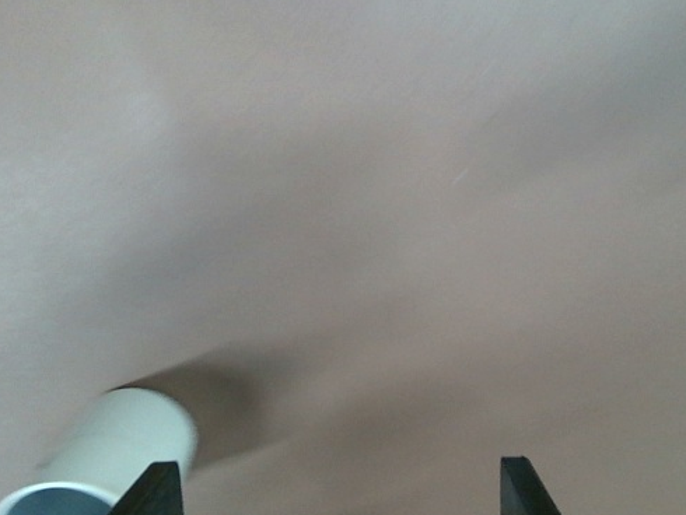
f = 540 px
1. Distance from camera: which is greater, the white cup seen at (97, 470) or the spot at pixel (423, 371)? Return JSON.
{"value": "spot at pixel (423, 371)"}
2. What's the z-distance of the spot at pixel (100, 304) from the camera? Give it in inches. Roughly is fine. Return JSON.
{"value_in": 14}
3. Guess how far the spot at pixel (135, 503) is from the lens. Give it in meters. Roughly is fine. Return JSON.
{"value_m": 0.13}
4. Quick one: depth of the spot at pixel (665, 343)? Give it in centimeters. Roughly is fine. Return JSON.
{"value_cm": 36}
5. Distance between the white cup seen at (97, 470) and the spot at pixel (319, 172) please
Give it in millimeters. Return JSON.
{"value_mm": 209}
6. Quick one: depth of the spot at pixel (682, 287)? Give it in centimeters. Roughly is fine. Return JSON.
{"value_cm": 34}
